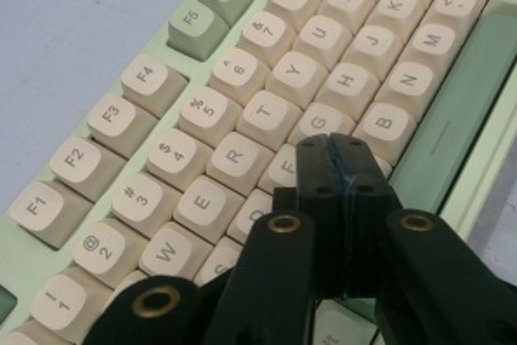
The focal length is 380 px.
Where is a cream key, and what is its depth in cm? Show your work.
Position in the image: (236, 156)
Opposite edges: (225, 184), (251, 141)
Span in pixels = √((251 − 225)² + (184 − 141)²) = 50 px
Real span ≈ 1.7 cm
Depth = focal length × real span ÷ span in pixels = 380 × 1.7 ÷ 50 = 12.9 cm
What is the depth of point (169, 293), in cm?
6.4
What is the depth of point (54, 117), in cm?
18.5
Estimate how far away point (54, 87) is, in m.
0.193
